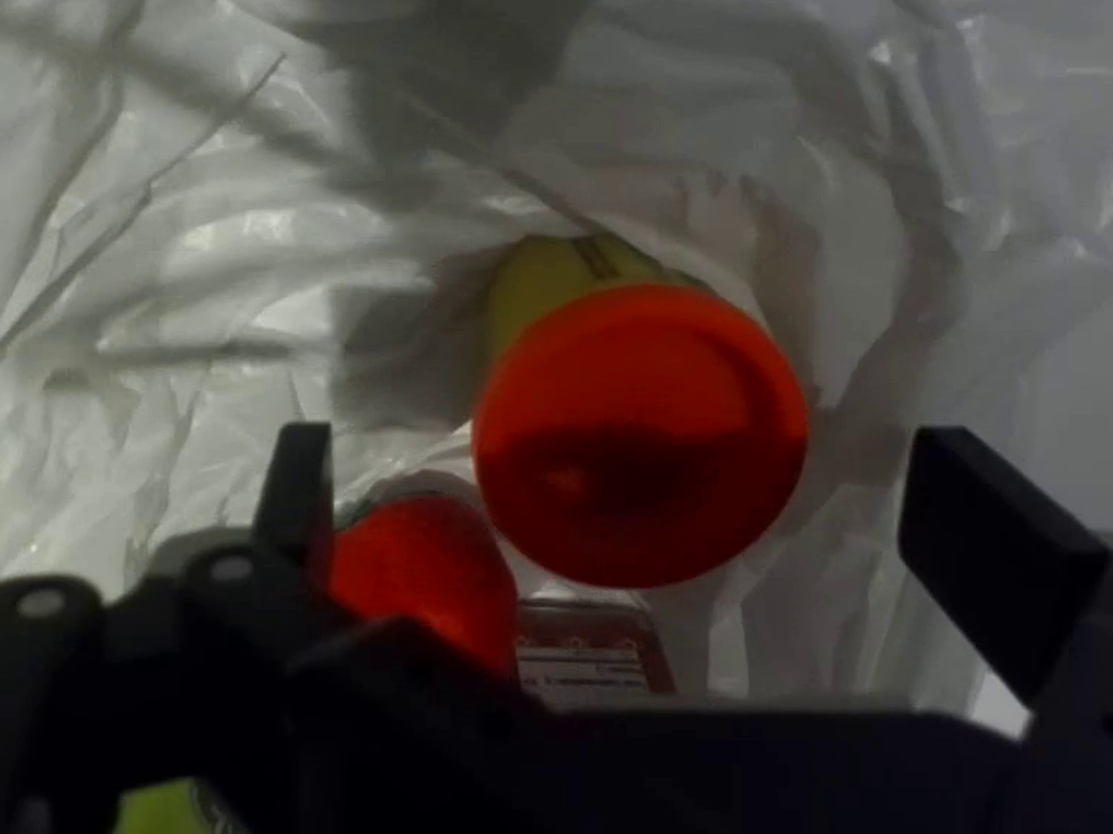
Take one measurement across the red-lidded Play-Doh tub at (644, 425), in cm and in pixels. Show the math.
Real size: about 5.1 cm
Edge pixels: (478, 398), (809, 434)
Size in pixels = sqrt((809 - 478)^2 + (434 - 398)^2) = 333 px
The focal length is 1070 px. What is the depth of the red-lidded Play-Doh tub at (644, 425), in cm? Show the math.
Distance from the camera = focal length * real size / size in pixels = 1070 * 5.1 / 333 = 16.4 cm
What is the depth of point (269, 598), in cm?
11.0
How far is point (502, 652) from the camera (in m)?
0.198
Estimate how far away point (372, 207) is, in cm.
19.3
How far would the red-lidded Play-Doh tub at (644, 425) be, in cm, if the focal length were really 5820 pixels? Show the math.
Distance from the camera = focal length * real size / size in pixels = 5820 * 5.1 / 333 = 89.1 cm
